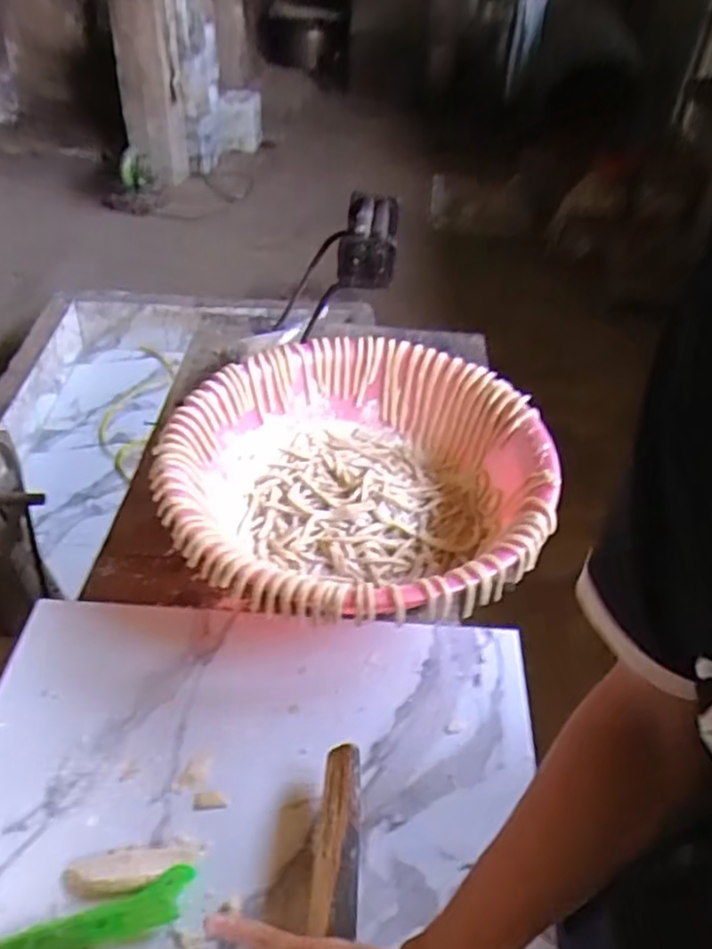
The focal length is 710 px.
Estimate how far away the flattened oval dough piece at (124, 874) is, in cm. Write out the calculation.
Edges: (64, 885), (203, 850)
Physical size ≈ 11.1 cm
Size in the image = √((203 - 64)² + (885 - 850)²) = 143 px
Distance = focal length · physical size / size in the image = 710 · 11.1 / 143 = 55.1 cm
